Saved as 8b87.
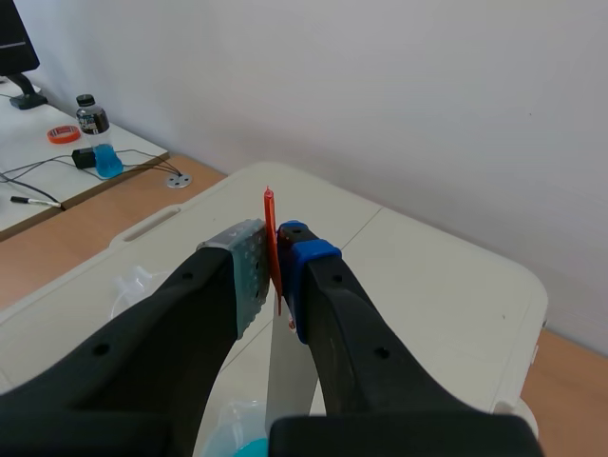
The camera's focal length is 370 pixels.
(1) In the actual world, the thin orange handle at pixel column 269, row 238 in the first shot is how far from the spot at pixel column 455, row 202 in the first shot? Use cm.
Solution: 65.5 cm
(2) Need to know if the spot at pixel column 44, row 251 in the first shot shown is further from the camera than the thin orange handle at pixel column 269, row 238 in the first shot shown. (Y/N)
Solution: Y
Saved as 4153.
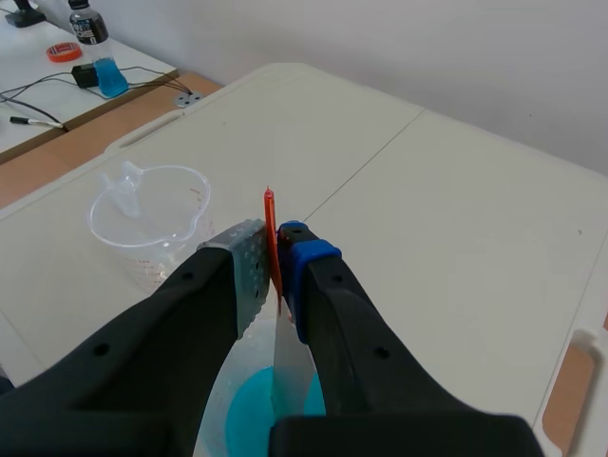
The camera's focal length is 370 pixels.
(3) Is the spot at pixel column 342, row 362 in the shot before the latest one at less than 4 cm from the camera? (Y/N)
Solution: N
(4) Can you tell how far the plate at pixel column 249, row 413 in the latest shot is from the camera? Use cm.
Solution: 25.5 cm
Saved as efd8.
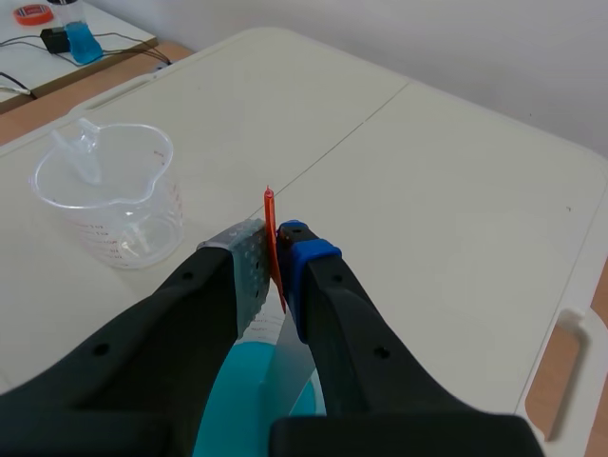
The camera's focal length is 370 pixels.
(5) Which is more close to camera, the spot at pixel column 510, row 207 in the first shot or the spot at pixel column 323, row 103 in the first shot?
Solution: The spot at pixel column 510, row 207 in the first shot
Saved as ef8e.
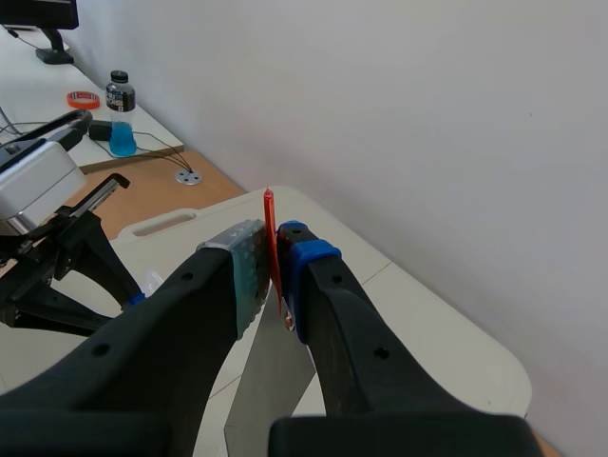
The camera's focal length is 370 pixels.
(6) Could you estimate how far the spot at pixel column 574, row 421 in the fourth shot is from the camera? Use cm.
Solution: 67.8 cm
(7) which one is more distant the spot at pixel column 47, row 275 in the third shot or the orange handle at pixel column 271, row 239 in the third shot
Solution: The spot at pixel column 47, row 275 in the third shot
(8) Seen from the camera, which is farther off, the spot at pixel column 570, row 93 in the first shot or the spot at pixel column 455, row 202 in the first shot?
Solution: The spot at pixel column 455, row 202 in the first shot
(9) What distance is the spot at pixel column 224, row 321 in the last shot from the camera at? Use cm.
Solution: 9.9 cm
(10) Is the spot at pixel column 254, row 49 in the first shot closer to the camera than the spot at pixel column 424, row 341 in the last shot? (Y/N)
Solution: N
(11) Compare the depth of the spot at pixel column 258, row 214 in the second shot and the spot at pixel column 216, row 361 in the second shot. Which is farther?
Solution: The spot at pixel column 258, row 214 in the second shot
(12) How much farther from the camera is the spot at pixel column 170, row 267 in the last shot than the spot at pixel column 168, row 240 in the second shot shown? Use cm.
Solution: 25.5 cm
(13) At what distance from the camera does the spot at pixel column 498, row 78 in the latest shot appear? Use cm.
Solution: 56.9 cm
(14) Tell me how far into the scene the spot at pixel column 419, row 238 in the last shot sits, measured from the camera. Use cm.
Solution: 75.9 cm
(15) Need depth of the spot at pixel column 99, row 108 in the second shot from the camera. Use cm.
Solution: 92.1 cm
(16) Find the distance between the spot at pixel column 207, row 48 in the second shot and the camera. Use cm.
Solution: 94.9 cm
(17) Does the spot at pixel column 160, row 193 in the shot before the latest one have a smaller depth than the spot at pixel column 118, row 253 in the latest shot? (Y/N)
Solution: Y
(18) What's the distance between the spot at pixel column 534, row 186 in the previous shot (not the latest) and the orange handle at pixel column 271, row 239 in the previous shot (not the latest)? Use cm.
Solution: 36.5 cm
